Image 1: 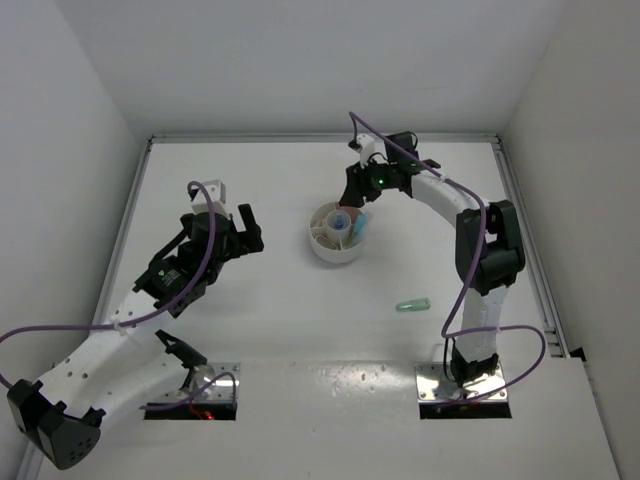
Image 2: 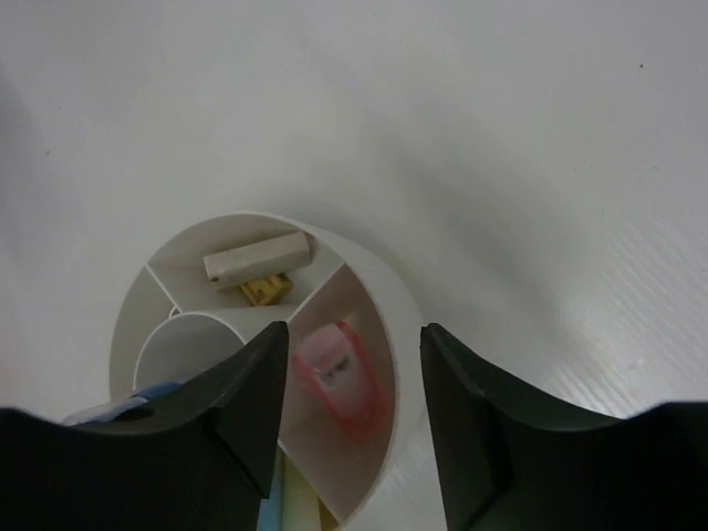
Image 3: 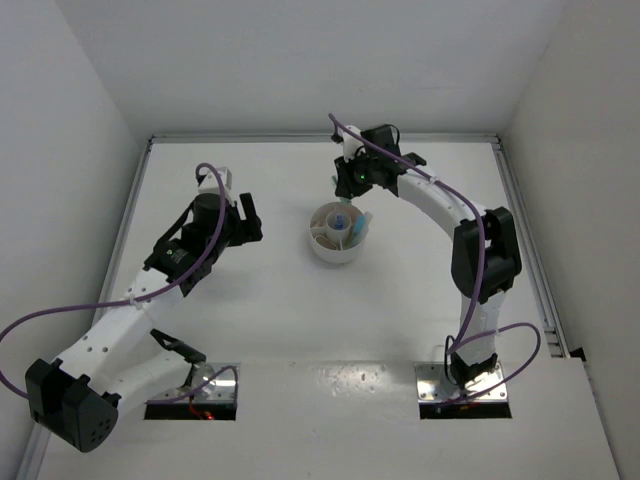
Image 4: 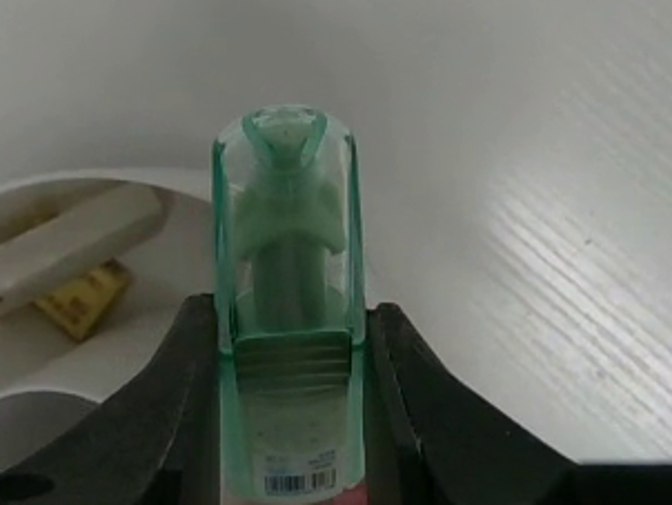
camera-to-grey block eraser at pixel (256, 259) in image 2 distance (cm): 22.6
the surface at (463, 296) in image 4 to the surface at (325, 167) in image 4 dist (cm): 16.7
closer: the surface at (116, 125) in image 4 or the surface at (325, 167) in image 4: surface at (325, 167) in image 4
